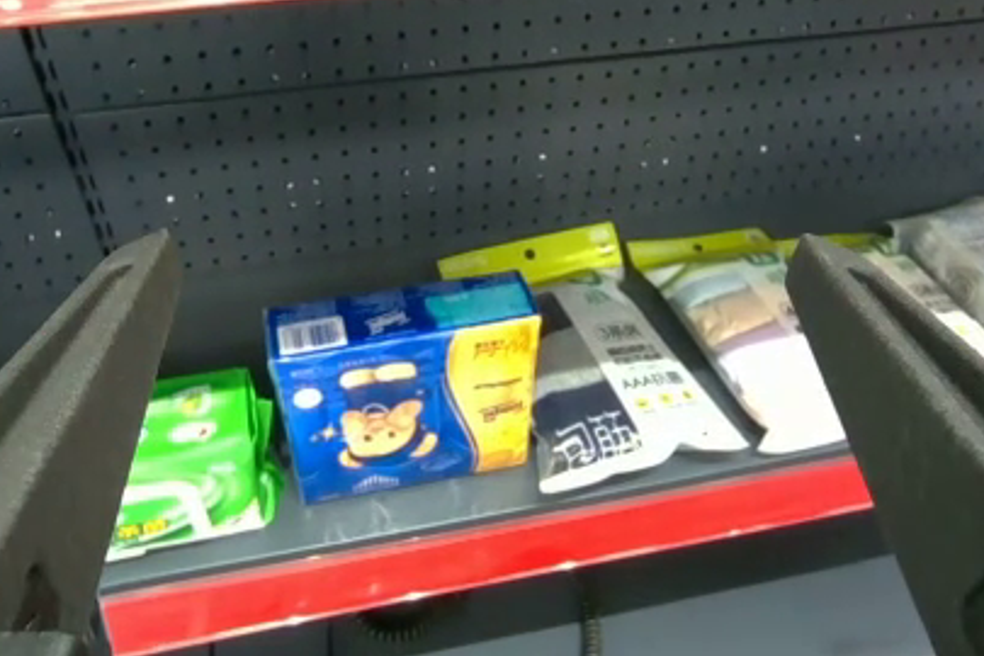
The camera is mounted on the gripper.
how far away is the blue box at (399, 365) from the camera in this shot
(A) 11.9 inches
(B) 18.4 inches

B

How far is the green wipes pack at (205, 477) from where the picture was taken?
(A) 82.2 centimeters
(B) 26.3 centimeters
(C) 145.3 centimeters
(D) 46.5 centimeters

D

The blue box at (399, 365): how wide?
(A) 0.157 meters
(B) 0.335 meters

A

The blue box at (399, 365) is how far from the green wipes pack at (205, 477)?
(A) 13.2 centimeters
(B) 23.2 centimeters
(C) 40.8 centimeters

A

